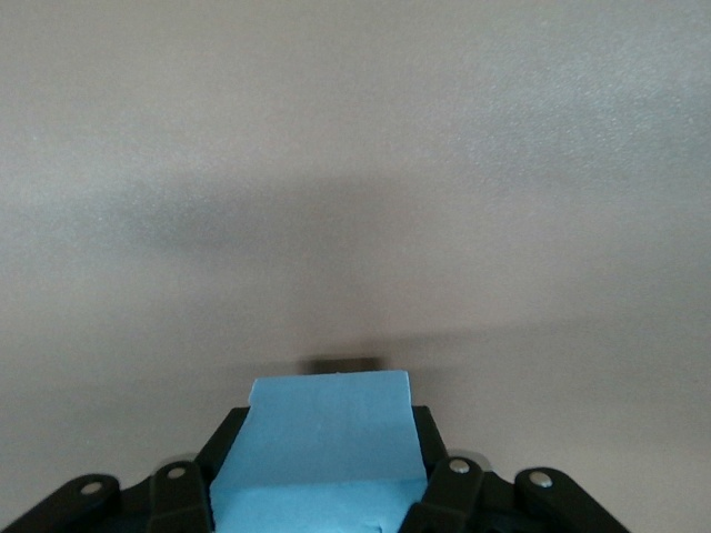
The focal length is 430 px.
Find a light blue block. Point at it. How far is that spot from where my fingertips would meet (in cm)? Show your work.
Where the fingertips would meet: pixel (329, 424), depth ≈ 16.4 cm
Light blue block: pixel (324, 458), depth ≈ 12.1 cm
Forward = object depth − fingertip depth = 12.1 − 16.4 = -4.3 cm
Right of the fingertips ≈ 0.1 cm
Down from the fingertips ≈ -0.6 cm
Straight-line distance = √(forward² + right² + down²) = √((-4.3)² + 0.1² + (-0.6)²) = 4.3 cm
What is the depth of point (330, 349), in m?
0.19
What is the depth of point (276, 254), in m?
0.18
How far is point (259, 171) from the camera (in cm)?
17.2
